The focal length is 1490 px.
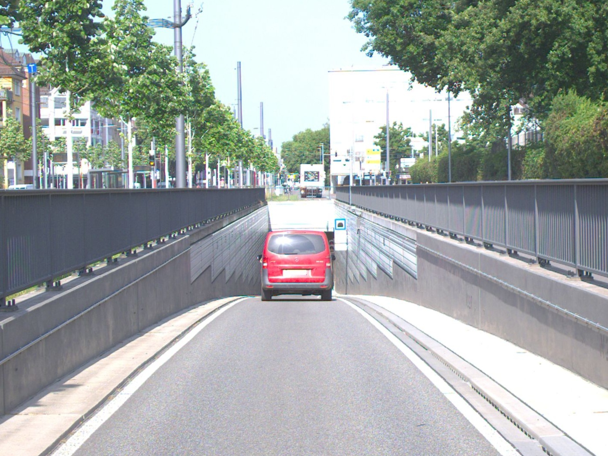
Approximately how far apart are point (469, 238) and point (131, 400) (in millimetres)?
14267

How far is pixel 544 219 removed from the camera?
17917mm

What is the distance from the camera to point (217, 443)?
1006cm

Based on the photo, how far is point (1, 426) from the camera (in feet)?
34.6

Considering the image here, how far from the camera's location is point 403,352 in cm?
1740

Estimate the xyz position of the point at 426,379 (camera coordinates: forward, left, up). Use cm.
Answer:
(1429, -118, -144)

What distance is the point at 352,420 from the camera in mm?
11280

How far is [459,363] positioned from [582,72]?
4533cm

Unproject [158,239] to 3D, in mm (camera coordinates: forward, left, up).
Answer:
(24685, 2402, -184)

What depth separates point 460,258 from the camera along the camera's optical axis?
25570 millimetres

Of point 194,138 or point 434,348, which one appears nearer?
point 434,348

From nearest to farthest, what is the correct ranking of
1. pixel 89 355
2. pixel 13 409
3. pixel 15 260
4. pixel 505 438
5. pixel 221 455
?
pixel 221 455 → pixel 505 438 → pixel 13 409 → pixel 15 260 → pixel 89 355

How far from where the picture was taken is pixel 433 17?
71.6m

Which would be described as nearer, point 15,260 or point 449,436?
point 449,436

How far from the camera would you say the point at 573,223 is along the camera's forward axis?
16.0m

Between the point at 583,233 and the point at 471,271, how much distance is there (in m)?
8.73

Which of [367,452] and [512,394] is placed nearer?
[367,452]

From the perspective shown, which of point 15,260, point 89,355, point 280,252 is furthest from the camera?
point 280,252

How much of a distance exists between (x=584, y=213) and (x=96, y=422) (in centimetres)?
635

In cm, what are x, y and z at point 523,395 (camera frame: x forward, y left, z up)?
(1266, -186, -141)

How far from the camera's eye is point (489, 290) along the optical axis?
848 inches

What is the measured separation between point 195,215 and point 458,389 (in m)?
19.9

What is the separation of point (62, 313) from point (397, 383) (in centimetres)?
315
